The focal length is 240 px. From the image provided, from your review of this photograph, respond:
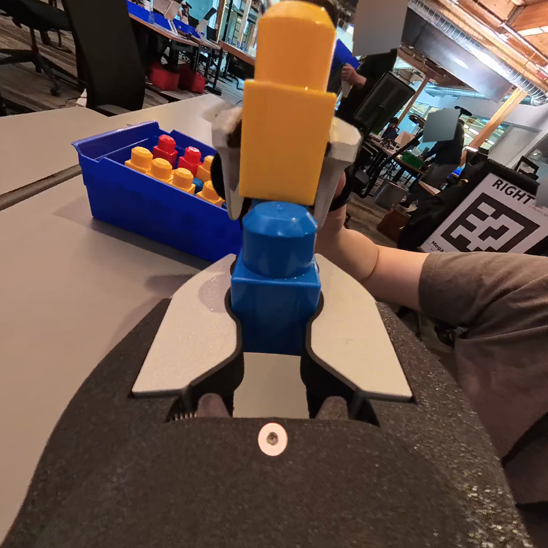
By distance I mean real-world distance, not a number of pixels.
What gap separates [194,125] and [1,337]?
98.3cm

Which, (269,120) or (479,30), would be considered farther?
(479,30)

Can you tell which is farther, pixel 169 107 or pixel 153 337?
pixel 169 107

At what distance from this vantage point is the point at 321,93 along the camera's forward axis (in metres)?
0.082

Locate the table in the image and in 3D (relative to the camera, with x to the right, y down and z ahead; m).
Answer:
(52, 264), at (-0.250, -0.011, 0.273)

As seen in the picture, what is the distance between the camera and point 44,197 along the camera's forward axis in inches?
13.25

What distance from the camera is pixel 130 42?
1105mm

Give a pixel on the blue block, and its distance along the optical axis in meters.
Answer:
(275,295), 0.084 meters

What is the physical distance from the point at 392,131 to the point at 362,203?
2459 mm

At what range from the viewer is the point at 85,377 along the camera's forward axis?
8.37 inches

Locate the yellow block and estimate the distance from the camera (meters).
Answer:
(283, 141), 0.089 meters

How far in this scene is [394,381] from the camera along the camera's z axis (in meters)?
0.065

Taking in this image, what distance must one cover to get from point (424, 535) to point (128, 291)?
31.9cm

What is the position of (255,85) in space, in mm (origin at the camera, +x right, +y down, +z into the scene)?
(-6, -65, 81)

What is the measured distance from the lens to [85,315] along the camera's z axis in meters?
0.248

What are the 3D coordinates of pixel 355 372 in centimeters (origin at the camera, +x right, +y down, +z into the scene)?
(2.3, 2.8, 6.7)

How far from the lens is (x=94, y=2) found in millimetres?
882

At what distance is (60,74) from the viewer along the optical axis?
2444 millimetres

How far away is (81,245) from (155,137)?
26.3 centimetres

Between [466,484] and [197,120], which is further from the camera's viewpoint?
[197,120]
